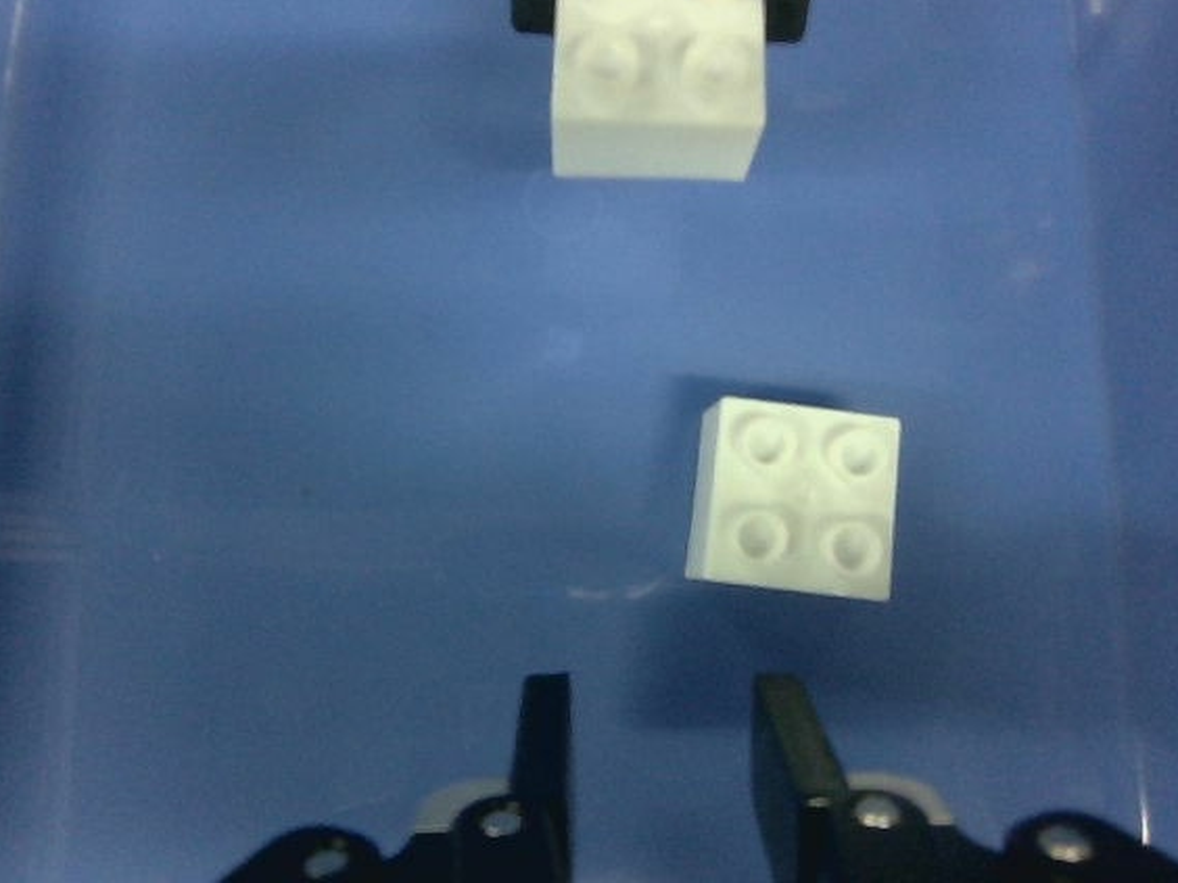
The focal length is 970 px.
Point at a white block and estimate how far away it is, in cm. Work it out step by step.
Position in the image: (798, 481)
Edge pixels: (786, 589), (808, 407)
Span in the image = √((808 − 786)² + (589 − 407)²) = 183 px
Real span ≈ 3.0 cm
Depth = focal length × real span / span in the image = 970 × 3.0 / 183 = 15.9 cm
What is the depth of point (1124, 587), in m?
0.175
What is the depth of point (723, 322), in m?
0.182
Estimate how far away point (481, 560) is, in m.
0.170
